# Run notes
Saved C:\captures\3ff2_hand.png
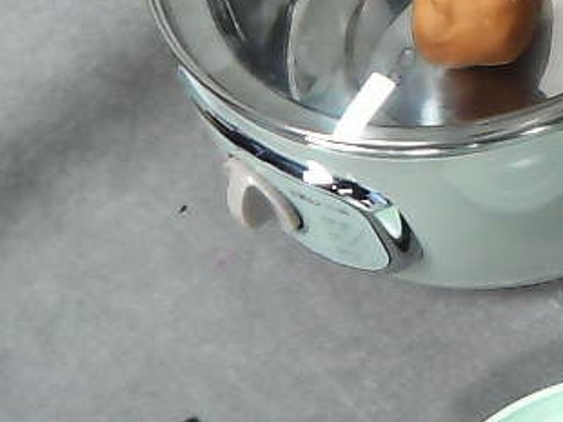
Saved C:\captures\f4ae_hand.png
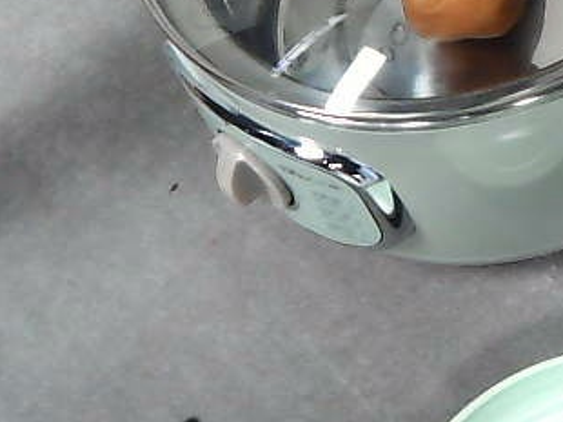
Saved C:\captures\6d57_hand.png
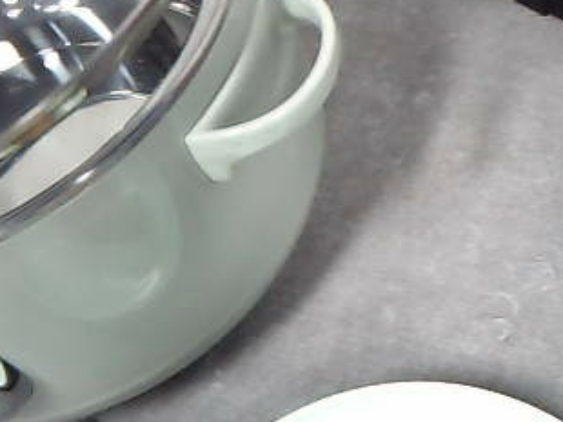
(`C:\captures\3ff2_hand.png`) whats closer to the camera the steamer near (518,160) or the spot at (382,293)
the steamer near (518,160)
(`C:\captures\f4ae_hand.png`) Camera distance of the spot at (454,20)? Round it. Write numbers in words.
thirty-four centimetres
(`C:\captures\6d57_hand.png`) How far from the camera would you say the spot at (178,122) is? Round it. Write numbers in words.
twenty-seven centimetres
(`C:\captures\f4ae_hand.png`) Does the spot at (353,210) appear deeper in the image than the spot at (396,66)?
no
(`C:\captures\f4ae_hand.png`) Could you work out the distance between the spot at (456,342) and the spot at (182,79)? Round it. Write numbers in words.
sixteen centimetres
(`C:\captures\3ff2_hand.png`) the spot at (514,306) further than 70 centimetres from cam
no
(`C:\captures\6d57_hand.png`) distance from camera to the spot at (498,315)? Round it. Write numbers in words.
thirty-four centimetres
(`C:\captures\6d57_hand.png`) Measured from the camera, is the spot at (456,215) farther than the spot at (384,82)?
no
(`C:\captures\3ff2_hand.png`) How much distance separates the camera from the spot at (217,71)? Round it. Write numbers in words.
thirty-one centimetres
